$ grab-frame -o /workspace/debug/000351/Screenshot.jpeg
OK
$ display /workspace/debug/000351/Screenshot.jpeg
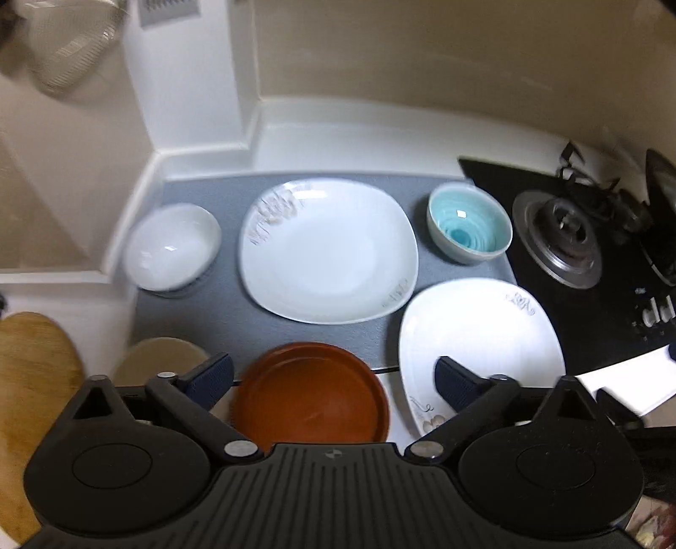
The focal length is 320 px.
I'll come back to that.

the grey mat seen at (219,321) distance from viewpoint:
32.8 centimetres
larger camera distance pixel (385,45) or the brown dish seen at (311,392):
pixel (385,45)
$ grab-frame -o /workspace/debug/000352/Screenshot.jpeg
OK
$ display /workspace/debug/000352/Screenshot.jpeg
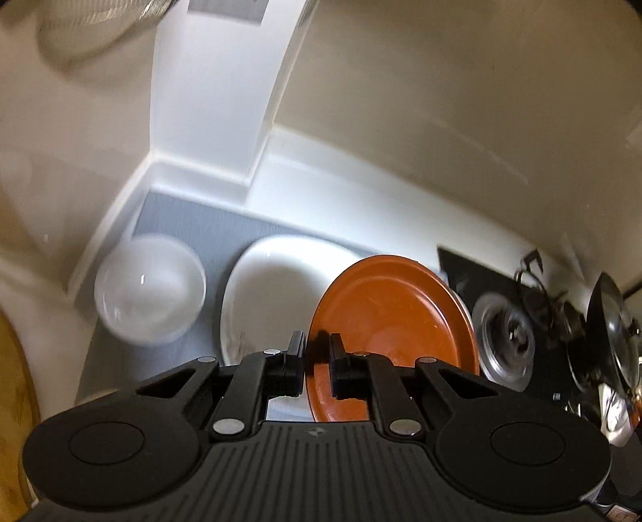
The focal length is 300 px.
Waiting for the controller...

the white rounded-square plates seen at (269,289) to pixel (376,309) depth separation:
16.7 centimetres
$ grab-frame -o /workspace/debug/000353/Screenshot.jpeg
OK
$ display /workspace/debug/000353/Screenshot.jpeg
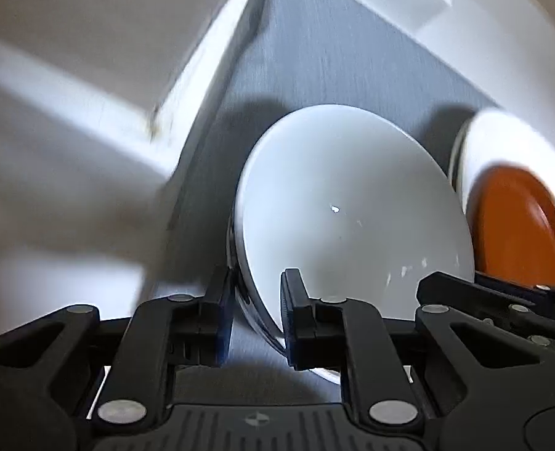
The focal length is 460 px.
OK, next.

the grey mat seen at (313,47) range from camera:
26.3 centimetres
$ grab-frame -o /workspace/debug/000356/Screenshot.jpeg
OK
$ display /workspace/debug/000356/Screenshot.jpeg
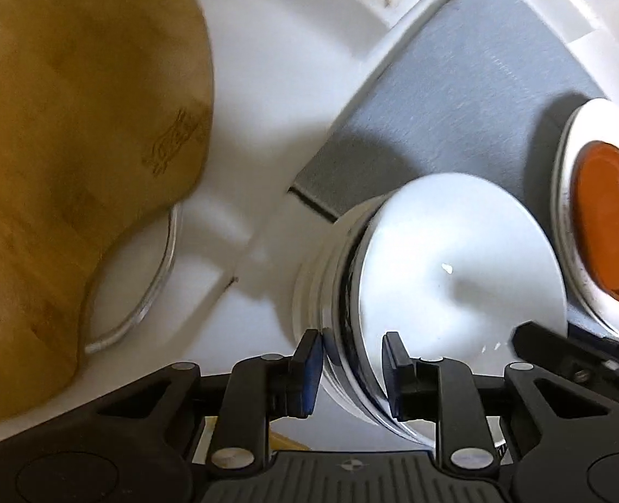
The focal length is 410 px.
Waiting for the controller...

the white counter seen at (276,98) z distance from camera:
23.5 centimetres
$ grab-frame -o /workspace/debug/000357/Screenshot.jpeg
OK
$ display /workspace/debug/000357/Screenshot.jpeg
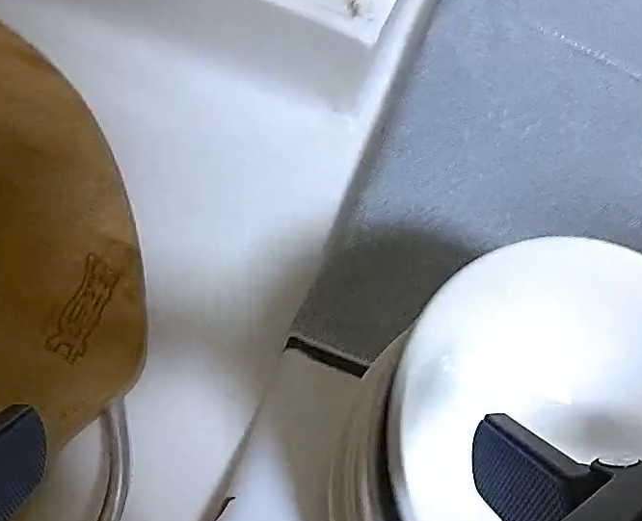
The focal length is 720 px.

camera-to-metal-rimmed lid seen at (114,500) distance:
22.3 centimetres
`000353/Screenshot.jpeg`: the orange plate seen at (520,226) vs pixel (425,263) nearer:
pixel (425,263)
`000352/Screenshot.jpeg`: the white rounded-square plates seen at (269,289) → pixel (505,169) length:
48.9 centimetres
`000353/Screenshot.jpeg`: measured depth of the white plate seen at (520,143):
32.4 centimetres
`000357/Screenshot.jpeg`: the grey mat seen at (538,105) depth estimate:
31.8 centimetres
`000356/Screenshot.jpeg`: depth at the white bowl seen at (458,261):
16.7 centimetres
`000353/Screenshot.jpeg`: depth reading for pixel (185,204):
20.6 centimetres
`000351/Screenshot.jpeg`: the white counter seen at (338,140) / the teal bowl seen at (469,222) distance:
26.1 centimetres
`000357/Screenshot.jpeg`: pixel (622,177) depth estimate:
31.2 centimetres
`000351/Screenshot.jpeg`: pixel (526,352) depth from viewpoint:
32.6 centimetres
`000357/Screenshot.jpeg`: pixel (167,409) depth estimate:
24.2 centimetres
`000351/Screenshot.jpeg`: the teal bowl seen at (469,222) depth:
41.5 centimetres
